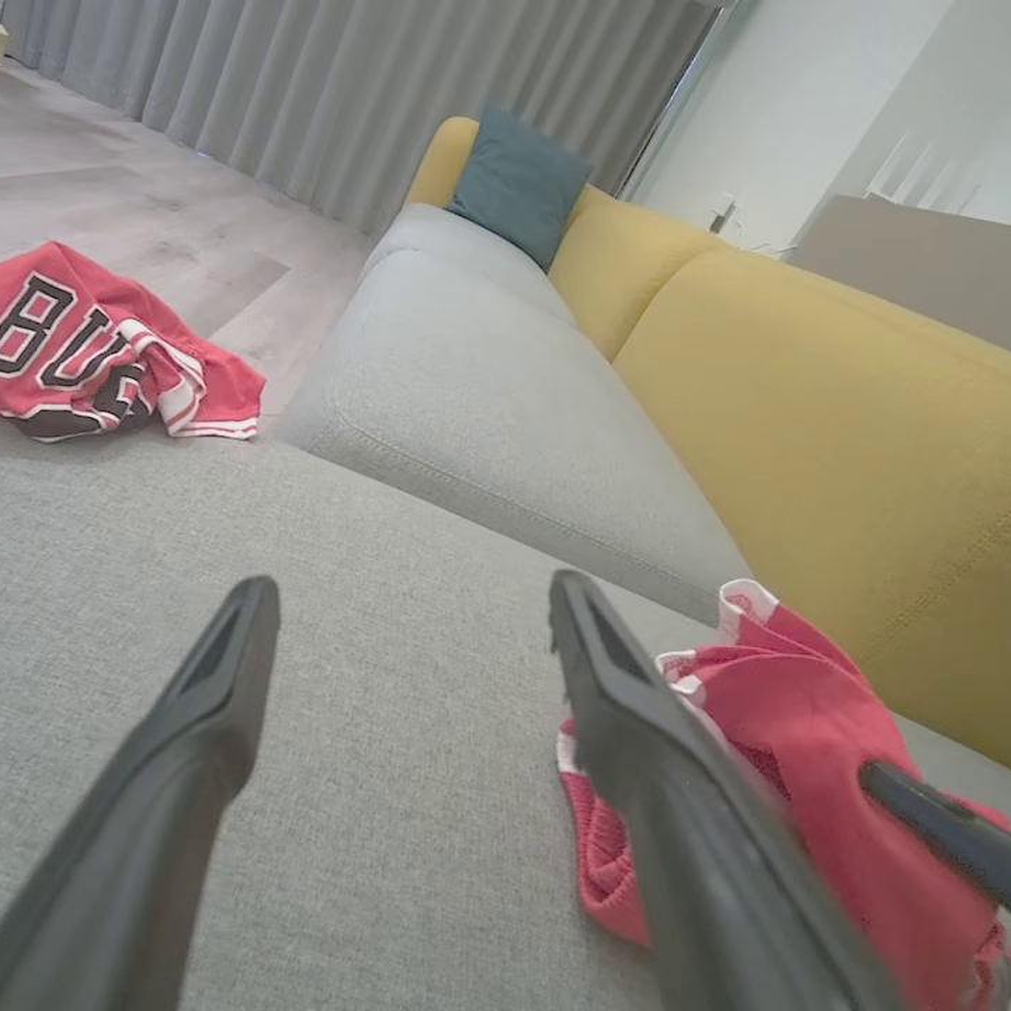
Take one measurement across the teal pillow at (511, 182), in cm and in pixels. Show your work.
True span ~ 43.6 cm
Opposite edges: (470, 156), (568, 218)
Apparent span = sqrt((568 - 470)**2 + (218 - 156)**2) = 116 px
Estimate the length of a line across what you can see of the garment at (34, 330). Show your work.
True span ~ 9.3 cm
Opposite edges: (34, 250), (35, 438)
Apparent span = sqrt((35 - 34)**2 + (438 - 250)**2) = 188 px
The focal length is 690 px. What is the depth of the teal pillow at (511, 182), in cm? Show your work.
Distance = focal length * true span / apparent span = 690 * 43.6 / 116 = 259.3 cm
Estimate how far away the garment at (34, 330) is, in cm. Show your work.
Distance = focal length * true span / apparent span = 690 * 9.3 / 188 = 34.1 cm
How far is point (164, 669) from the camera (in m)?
0.257
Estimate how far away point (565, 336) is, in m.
1.387
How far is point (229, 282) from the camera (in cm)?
189.9
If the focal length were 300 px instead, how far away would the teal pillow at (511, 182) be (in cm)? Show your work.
Distance = focal length * true span / apparent span = 300 * 43.6 / 116 = 112.8 cm
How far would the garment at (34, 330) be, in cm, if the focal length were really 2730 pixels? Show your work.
Distance = focal length * true span / apparent span = 2730 * 9.3 / 188 = 135.0 cm
